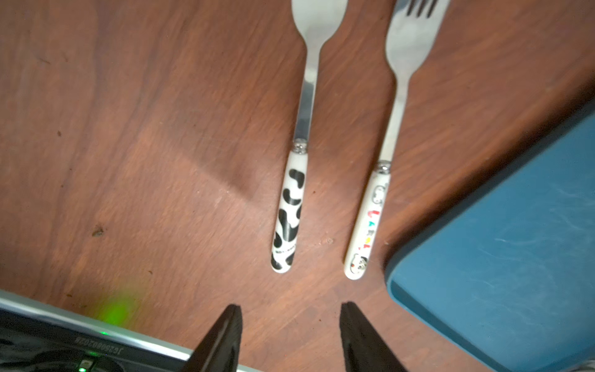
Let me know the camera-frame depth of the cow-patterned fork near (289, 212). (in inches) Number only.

4.8

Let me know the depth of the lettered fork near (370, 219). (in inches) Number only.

5.1

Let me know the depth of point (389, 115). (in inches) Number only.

4.4

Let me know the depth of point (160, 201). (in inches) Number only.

4.7

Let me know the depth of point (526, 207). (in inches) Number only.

5.8

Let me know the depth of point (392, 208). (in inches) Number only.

5.6

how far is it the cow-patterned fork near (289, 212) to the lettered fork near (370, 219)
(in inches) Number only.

2.0

